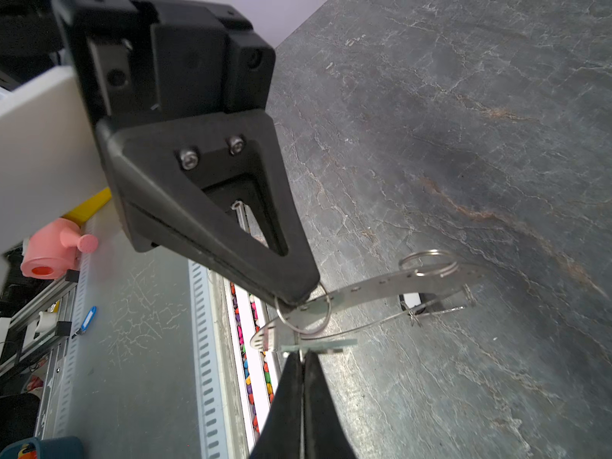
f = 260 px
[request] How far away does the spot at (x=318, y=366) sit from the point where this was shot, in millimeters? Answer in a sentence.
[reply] Looking through the camera, the spot at (x=318, y=366) is about 85mm away.
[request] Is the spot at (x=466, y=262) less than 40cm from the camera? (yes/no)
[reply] Yes
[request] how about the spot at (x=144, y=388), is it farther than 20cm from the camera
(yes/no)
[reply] Yes
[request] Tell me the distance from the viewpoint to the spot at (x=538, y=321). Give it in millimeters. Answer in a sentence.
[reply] The spot at (x=538, y=321) sits 218mm from the camera.
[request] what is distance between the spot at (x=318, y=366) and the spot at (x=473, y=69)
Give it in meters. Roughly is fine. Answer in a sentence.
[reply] Taking depth into account, the spot at (x=318, y=366) and the spot at (x=473, y=69) are 0.38m apart.
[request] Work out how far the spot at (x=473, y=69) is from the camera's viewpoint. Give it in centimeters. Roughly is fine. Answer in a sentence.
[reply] The distance from the camera to the spot at (x=473, y=69) is 31cm.
